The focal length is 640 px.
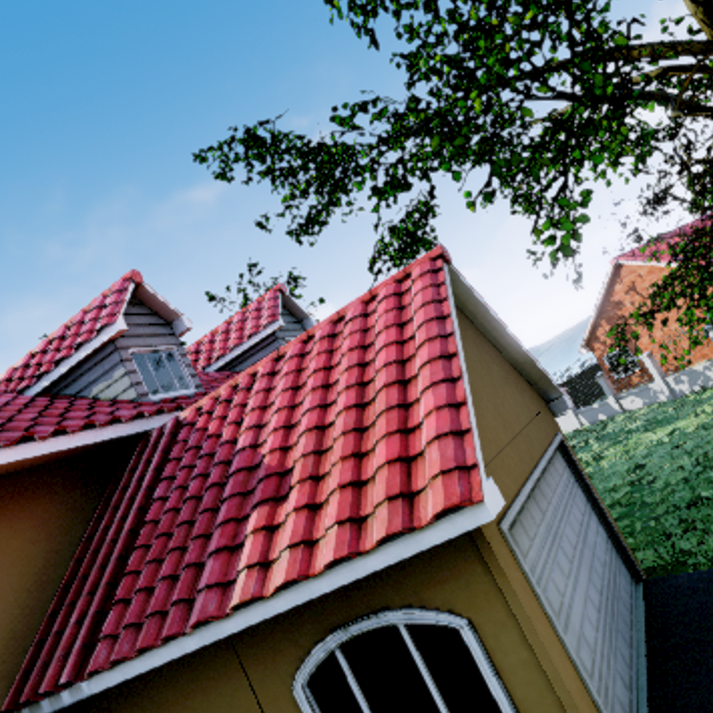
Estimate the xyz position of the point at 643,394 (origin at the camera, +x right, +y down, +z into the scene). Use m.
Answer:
(13.42, 1.79, 30.80)

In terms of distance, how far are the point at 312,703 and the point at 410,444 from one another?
275 centimetres

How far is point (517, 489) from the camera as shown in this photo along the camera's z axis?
7056 mm

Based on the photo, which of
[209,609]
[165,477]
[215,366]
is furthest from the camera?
[215,366]

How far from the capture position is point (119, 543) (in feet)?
27.3

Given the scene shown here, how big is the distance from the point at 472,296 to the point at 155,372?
22.0 ft

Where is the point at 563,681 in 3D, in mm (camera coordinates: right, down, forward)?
(1673, 2650, 5361)

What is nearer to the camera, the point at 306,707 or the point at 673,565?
the point at 306,707

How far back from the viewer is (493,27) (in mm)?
8127

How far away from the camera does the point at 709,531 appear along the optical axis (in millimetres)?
11840

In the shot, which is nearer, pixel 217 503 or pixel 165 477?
pixel 217 503

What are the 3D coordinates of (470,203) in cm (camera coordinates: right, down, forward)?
(106, -143, 604)

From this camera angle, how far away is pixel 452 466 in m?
5.33

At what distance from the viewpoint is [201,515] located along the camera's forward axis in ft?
24.5

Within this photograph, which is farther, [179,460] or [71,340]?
[71,340]

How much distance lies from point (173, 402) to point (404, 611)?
744 cm

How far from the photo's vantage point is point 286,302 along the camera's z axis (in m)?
18.7

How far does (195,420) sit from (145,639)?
3906 mm

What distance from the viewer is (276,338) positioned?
17.4 m

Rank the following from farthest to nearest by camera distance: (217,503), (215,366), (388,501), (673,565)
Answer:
(215,366) > (673,565) > (217,503) > (388,501)

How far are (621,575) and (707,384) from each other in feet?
68.9

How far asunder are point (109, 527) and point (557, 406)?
7368 millimetres

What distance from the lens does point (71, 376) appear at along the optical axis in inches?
488
